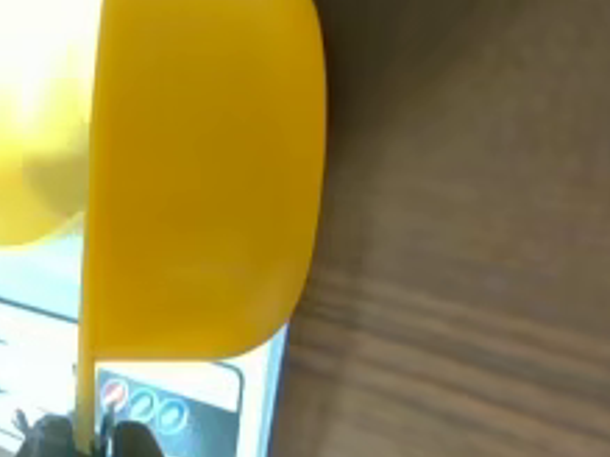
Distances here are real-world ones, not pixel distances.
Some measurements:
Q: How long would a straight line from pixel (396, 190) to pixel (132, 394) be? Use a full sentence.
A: From pixel (396, 190) to pixel (132, 394) it is 12.3 centimeters.
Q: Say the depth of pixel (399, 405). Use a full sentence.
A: From where the picture was taken, pixel (399, 405) is about 31.6 centimeters away.
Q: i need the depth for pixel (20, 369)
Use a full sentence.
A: Looking through the camera, pixel (20, 369) is about 37.5 centimeters away.
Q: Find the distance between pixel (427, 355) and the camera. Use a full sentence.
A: The distance from the camera to pixel (427, 355) is 31.3 centimeters.
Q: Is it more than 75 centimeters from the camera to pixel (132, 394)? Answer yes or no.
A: No.
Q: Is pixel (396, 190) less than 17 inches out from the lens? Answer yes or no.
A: Yes.
